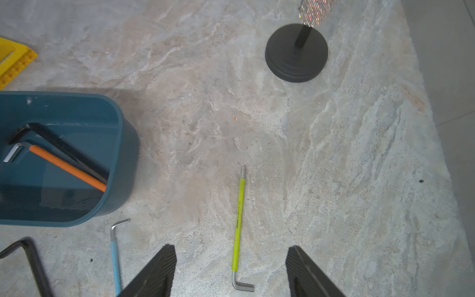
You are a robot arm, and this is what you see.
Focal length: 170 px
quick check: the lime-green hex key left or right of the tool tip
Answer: right
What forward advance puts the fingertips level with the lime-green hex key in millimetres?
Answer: 71 mm
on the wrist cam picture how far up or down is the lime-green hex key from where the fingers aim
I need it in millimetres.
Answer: down 170 mm
